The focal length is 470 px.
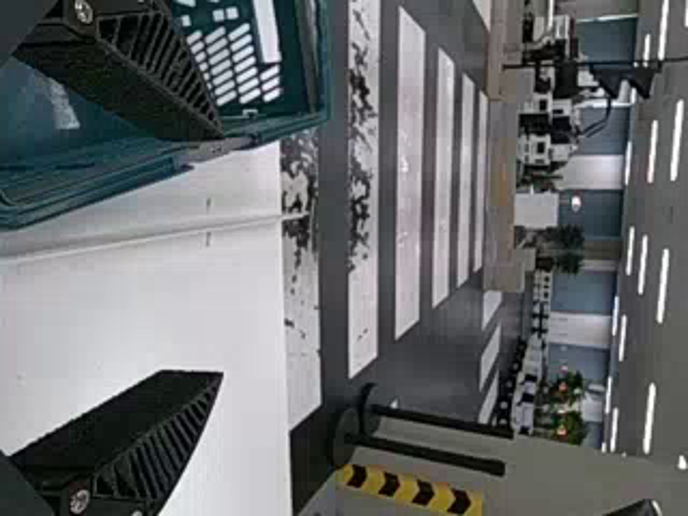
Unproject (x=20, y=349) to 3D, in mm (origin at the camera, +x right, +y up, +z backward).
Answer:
(-235, -67, -361)

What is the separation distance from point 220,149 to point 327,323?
210.5 cm

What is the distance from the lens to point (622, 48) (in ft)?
39.97

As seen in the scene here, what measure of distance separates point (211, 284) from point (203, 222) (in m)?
0.07

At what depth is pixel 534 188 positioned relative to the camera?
8479 millimetres

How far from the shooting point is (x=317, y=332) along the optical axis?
2.30m

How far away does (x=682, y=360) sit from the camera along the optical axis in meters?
5.88

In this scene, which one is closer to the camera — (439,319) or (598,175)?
(439,319)

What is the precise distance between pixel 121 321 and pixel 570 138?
10048mm

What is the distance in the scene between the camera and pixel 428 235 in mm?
3896

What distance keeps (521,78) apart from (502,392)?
20.169 ft

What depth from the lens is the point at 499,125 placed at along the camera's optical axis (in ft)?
21.27

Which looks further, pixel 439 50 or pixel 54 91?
pixel 439 50

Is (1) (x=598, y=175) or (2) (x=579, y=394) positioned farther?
(1) (x=598, y=175)

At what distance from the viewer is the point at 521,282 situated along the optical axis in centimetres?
650.4

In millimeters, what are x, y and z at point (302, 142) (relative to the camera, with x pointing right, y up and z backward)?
(-177, 503, -2056)

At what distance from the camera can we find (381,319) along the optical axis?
3043mm

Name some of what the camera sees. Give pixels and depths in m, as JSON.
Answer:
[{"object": "crate", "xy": [93, 196], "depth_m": 0.226}]
